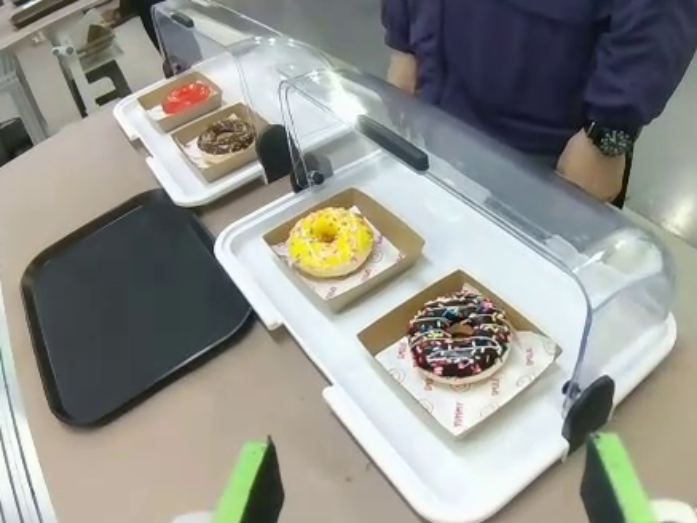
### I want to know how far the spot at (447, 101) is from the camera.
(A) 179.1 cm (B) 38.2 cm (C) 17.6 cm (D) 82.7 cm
(D)

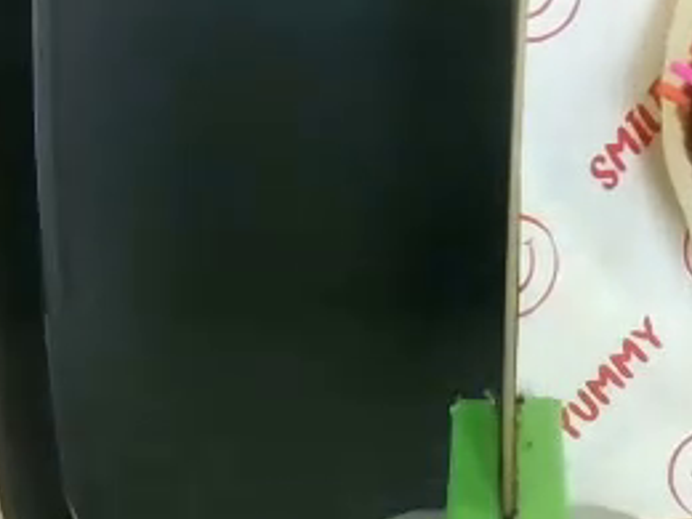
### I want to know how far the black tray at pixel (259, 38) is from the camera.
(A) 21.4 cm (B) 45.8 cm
(A)

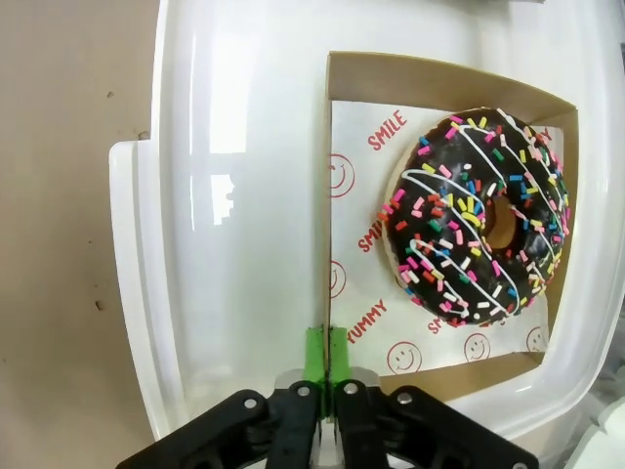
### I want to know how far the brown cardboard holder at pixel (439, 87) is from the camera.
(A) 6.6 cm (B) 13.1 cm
(B)

